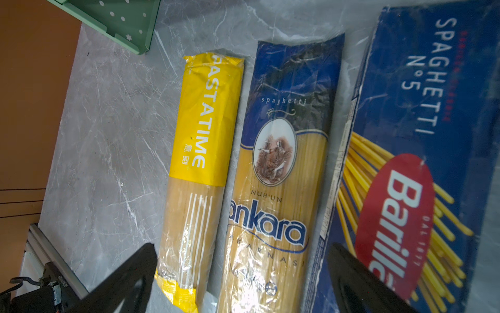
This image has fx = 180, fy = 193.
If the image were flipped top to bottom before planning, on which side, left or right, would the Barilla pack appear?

Right.

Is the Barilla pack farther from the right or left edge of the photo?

Left.

